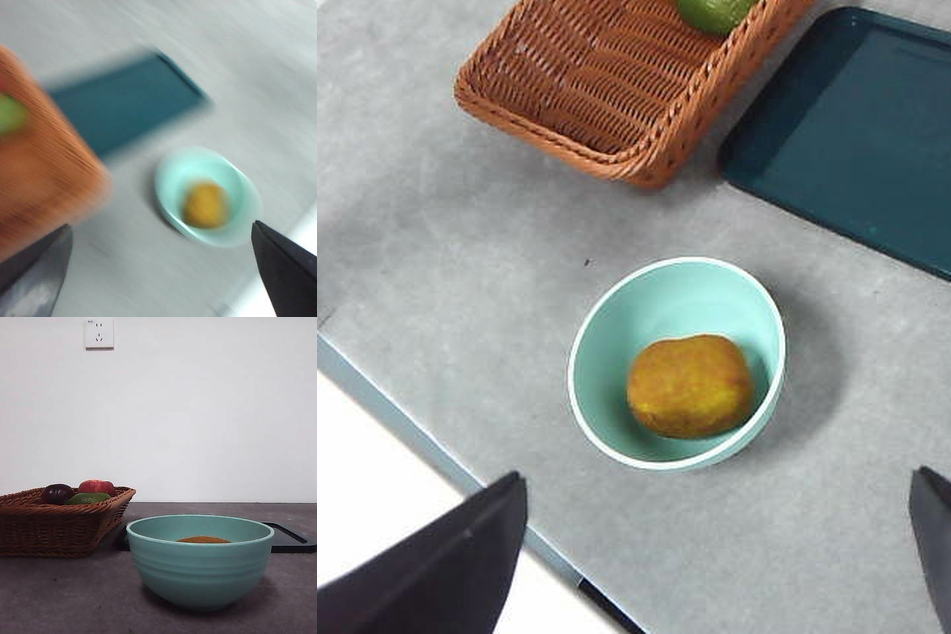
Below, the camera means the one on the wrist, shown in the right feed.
Q: What does the yellow-brown fruit located at (688,387) measure across (mm)? Just the number.
A: 67
Q: how far away is the desk located at (449,256) from the camera in this shot
Answer in mm. Just the number.
A: 509
Q: how far away is the yellow-brown fruit located at (688,387) from the camera in this shot
Answer in mm. Just the number.
A: 359
